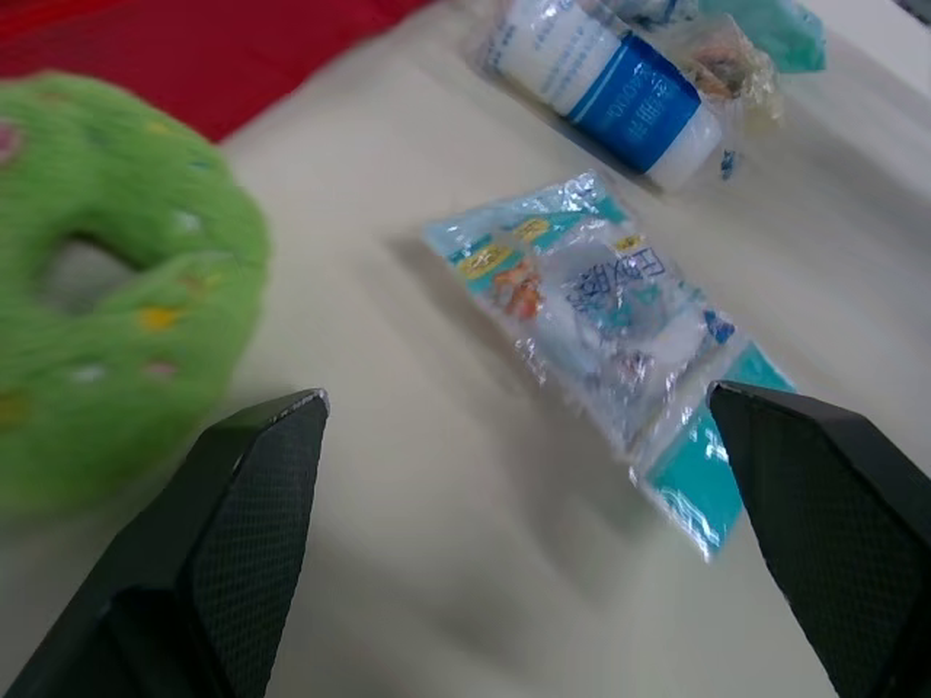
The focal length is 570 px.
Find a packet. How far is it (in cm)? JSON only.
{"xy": [602, 316], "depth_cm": 14.2}
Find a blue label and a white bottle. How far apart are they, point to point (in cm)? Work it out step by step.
Blue label: pixel (642, 102), depth ≈ 18.8 cm
White bottle: pixel (605, 80), depth ≈ 18.7 cm
Gap in the image plane ≈ 1.4 cm
Depth gap = 18.8 - 18.7 = 0.1 cm
Distance = √(gap in the image plane² + depth gap²) = √(1.4² + 0.1²) = 1.4 cm
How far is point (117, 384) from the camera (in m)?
0.083
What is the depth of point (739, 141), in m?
0.243
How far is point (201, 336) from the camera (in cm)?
9.3
